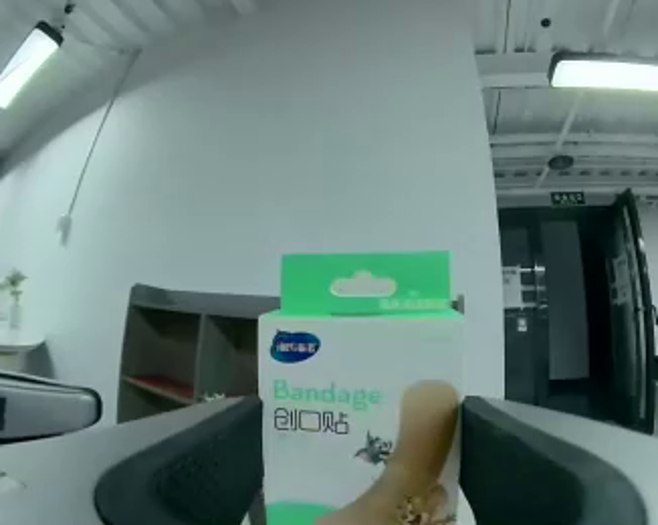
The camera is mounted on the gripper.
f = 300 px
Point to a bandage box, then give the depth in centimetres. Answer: (x=360, y=414), 8.8cm
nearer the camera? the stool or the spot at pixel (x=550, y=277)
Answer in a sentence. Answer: I can't answer that: there isn't a stool in the photo.
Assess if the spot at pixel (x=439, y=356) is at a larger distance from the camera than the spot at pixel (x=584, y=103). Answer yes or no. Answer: No.
